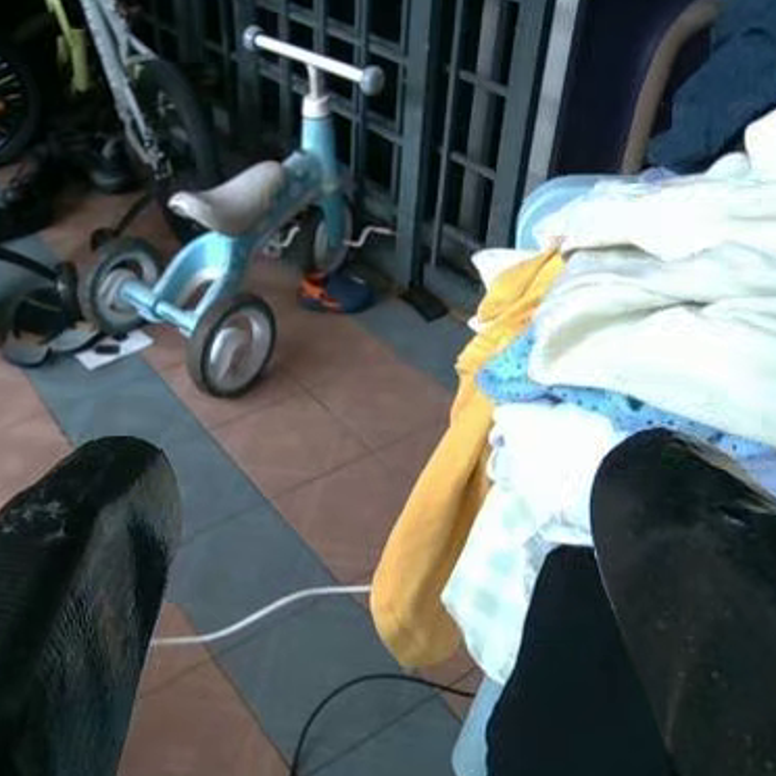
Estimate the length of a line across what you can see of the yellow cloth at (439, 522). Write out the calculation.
Real size: about 26.1 cm
Endpoints: (402, 666), (507, 266)
Size in pixels = sqrt((507 - 402)^2 + (666 - 266)^2) = 414 px
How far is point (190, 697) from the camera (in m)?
0.977
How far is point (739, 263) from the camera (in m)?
0.271
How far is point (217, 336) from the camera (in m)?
1.281
